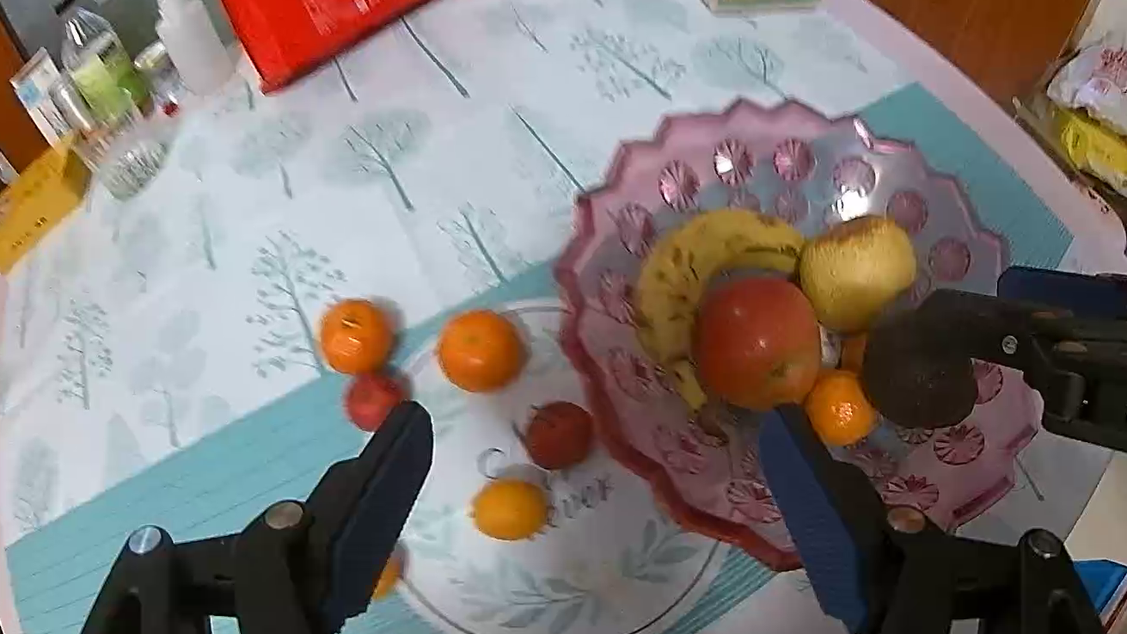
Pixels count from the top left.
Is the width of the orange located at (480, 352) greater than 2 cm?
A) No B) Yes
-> B)
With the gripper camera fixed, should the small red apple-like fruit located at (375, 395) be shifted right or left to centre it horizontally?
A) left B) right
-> B)
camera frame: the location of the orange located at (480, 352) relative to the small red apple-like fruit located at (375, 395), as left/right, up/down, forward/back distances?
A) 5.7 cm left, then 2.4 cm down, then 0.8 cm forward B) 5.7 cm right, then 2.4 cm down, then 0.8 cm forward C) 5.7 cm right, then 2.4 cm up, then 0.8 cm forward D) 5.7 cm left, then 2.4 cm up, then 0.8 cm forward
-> C)
